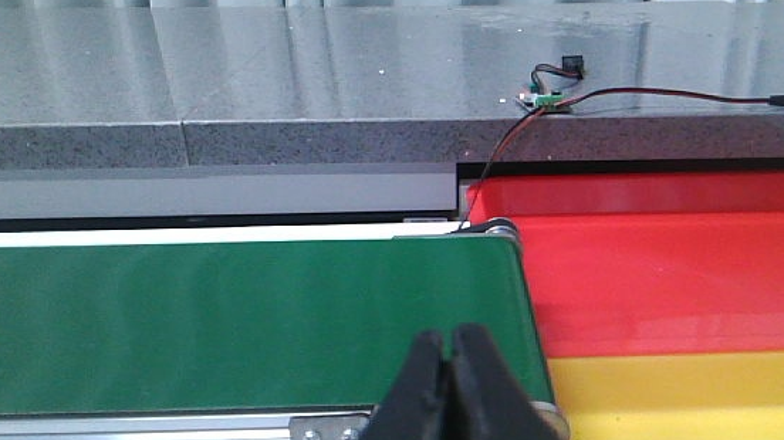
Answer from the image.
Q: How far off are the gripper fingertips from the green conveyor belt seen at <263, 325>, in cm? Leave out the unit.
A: 25.0
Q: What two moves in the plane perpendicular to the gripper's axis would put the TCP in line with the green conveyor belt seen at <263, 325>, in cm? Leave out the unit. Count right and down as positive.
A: -9.3, 11.3
